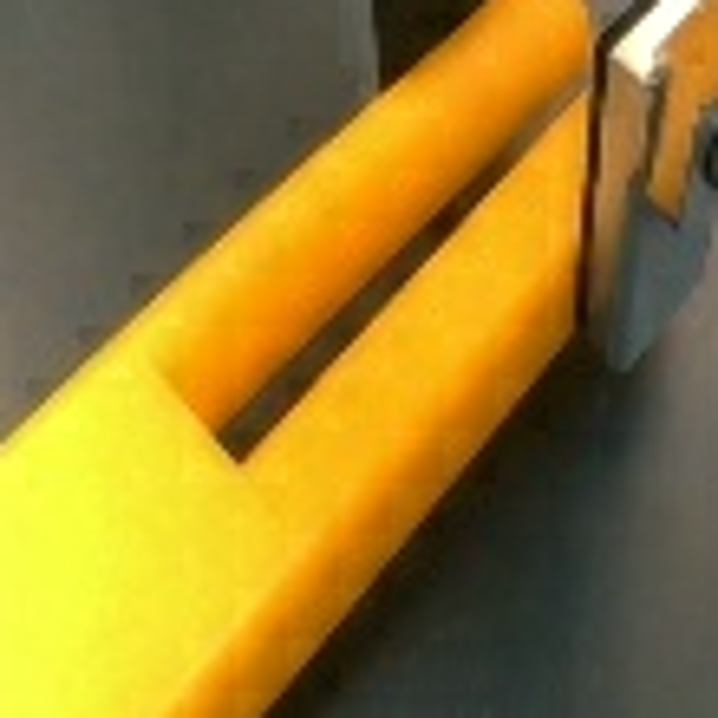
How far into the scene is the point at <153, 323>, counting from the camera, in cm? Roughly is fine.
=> About 13 centimeters
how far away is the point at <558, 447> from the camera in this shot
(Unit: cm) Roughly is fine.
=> About 14 centimeters
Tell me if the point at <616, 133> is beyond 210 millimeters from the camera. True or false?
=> False
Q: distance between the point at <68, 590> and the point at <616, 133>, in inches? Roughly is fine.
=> About 3 inches
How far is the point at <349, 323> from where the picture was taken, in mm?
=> About 154 millimeters
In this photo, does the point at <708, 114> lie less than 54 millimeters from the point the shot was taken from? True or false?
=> False
